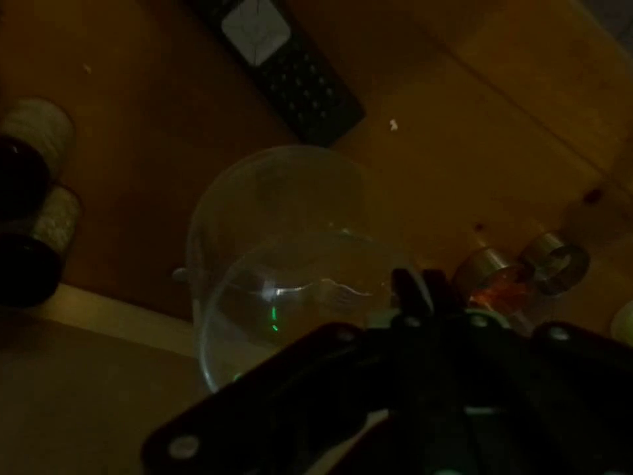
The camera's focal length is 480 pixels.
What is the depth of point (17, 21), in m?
0.29
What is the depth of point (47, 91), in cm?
31.5
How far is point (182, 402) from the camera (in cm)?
36.5
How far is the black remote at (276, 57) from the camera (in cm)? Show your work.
Actual size ≈ 4.4 cm
Opposite edges: (252, 78), (304, 34)
Size in the image = √((304 - 252)² + (78 - 34)²) = 68 px
Depth = focal length · actual size / size in the image = 480 · 4.4 / 68 = 31.1 cm
